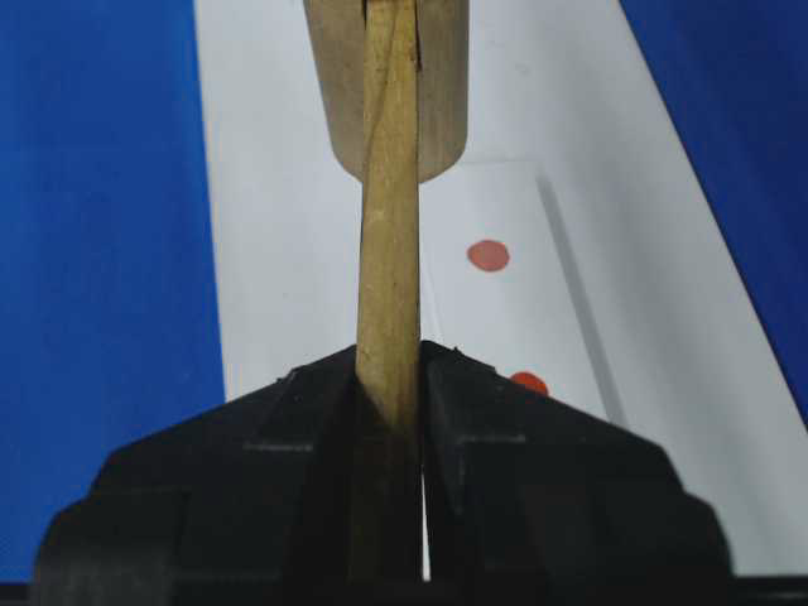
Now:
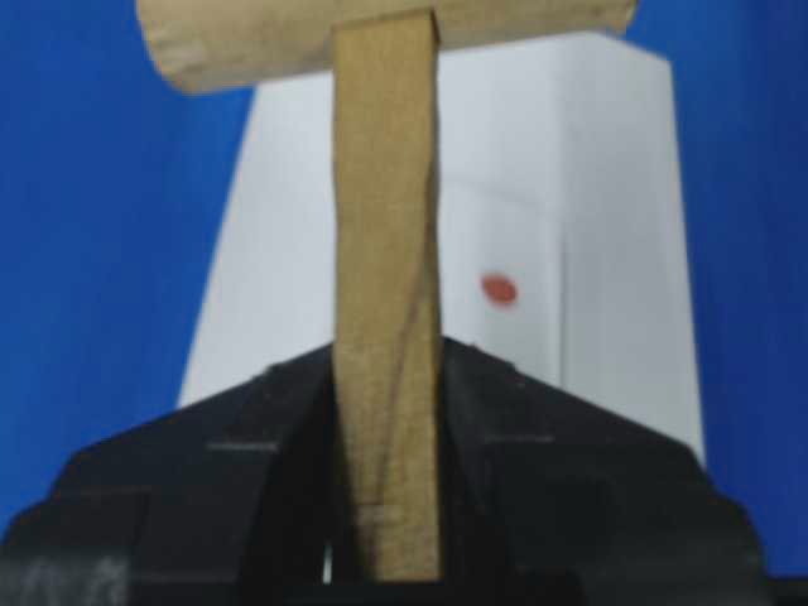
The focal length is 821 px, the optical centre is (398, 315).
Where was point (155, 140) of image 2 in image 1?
[150, 248]
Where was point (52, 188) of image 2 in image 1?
[77, 326]
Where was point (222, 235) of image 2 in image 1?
[235, 306]
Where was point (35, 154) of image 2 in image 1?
[55, 303]
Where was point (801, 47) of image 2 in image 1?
out of view
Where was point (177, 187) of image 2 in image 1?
[182, 281]
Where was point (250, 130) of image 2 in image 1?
[229, 203]
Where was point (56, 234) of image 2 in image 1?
[93, 364]
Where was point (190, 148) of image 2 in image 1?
[181, 241]
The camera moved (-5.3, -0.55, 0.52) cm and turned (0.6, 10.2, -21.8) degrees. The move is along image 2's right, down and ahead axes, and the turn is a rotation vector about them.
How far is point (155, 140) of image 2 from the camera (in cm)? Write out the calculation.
In image 1: (150, 248)
Lens distortion: small
Corrected for the turn = (150, 248) rotated by (-0.6, -10.2, 21.8) degrees = (29, 130)
Disparity in x = 29 − 155 = -126 px
Pixels from centre = 29 − 398 = -369 px
Depth = (focal length × move right − pixels from centre × move ahead) ÷ disparity = (821 × (-5.3) − (-369) × 0.52) ÷ (-126) = (-4351.3 − (-191.88)) ÷ (-126) = -4159.42 ÷ (-126) = 33.0 cm
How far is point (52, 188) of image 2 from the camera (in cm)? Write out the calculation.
In image 1: (77, 326)
Lens distortion: small
Corrected for the turn = (77, 326) rotated by (-0.6, -10.2, 21.8) degrees = (-83, 176)
Disparity in x = -83 − 52 = -135 px
Pixels from centre = -83 − 398 = -481 px
Depth = (focal length × move right − pixels from centre × move ahead) ÷ disparity = (821 × (-5.3) − (-481) × 0.52) ÷ (-135) = (-4351.3 − (-250.12)) ÷ (-135) = -4101.18 ÷ (-135) = 30.4 cm
